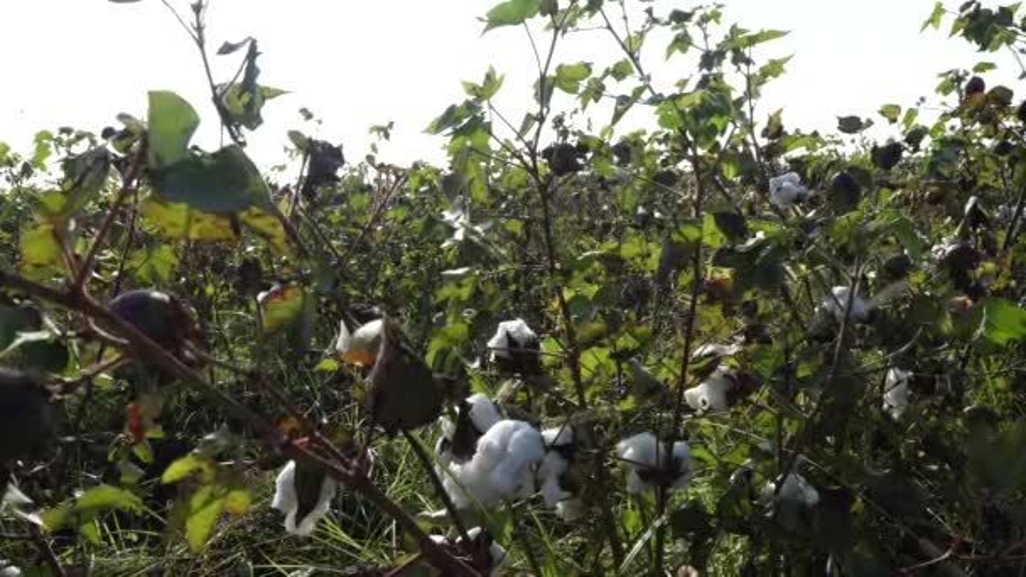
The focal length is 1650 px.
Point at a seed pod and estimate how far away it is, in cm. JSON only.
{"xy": [402, 387], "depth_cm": 81.1}
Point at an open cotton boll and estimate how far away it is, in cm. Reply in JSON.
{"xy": [498, 466], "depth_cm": 99.0}
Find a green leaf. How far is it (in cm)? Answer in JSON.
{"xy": [215, 183], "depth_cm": 72.6}
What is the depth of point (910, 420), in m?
1.297
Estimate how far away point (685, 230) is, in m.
1.134
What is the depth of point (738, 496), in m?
1.165
